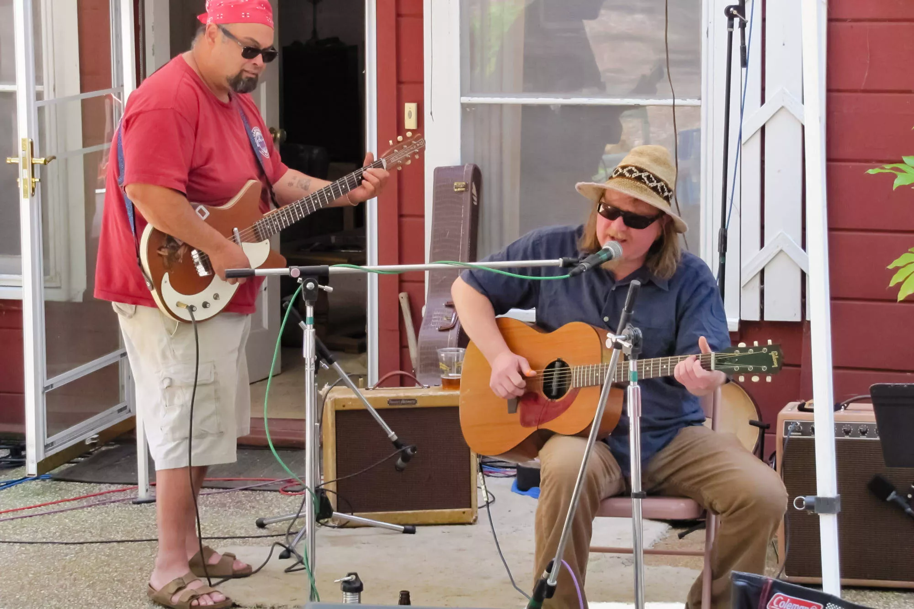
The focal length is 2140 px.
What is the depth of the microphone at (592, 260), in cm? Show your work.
Edges: (569, 272), (622, 251)
True size parallel to the image plane ≈ 12.5 cm
Apparent size = sqrt((622 - 569)^2 + (272 - 251)^2) = 57 px
Distance = focal length * true size / apparent size = 2140 * 12.5 / 57 = 469.3 cm
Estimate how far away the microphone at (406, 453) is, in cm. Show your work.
Edges: (398, 438), (398, 471)
True size parallel to the image plane ≈ 10.4 cm
Apparent size = 471 - 438 = 33 px
Distance = focal length * true size / apparent size = 2140 * 10.4 / 33 = 674.4 cm
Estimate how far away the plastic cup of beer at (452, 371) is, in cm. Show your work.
Edges: (451, 347), (451, 389)
True size parallel to the image plane ≈ 14.6 cm
Apparent size = 389 - 347 = 42 px
Distance = focal length * true size / apparent size = 2140 * 14.6 / 42 = 743.9 cm
